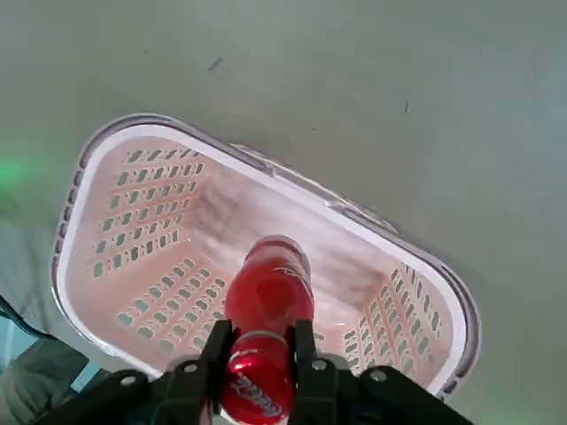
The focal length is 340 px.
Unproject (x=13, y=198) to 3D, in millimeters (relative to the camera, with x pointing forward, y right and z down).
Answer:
(493, -393, -22)

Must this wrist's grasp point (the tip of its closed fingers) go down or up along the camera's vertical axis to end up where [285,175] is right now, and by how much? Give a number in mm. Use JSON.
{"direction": "up", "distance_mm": 80}

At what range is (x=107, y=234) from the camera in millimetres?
286

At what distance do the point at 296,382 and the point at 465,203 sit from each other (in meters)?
0.298

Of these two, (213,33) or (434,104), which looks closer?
(434,104)

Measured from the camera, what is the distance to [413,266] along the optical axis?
21.2 centimetres

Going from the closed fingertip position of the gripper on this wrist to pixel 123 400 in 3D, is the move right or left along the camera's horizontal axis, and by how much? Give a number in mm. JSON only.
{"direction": "left", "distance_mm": 37}

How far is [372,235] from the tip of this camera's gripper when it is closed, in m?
0.095

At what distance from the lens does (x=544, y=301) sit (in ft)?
1.182

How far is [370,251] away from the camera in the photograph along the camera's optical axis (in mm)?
383

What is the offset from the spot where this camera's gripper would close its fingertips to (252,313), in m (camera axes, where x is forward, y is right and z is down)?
(0.000, -0.006, -0.009)

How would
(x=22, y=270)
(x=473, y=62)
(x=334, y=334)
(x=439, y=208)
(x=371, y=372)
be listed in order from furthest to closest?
(x=22, y=270) → (x=334, y=334) → (x=439, y=208) → (x=473, y=62) → (x=371, y=372)

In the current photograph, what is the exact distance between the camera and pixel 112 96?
40.7 cm

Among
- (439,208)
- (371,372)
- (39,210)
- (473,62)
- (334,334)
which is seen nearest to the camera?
(371,372)

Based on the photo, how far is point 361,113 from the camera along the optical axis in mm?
347

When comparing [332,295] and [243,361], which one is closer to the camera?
[243,361]

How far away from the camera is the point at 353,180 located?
0.369 metres

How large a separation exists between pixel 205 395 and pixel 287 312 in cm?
6.6

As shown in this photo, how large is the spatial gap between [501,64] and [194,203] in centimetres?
33.8

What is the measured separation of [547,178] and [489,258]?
0.311ft

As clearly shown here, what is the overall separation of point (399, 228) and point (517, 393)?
0.806 feet

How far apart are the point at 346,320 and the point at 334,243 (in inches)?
3.81

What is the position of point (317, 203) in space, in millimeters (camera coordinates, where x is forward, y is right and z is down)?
(218, 21, -7)

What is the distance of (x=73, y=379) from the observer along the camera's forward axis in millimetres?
1240

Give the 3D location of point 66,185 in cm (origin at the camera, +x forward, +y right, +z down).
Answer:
(46.3, -29.8, -3.9)

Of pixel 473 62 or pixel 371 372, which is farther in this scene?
pixel 473 62

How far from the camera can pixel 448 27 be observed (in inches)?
12.09
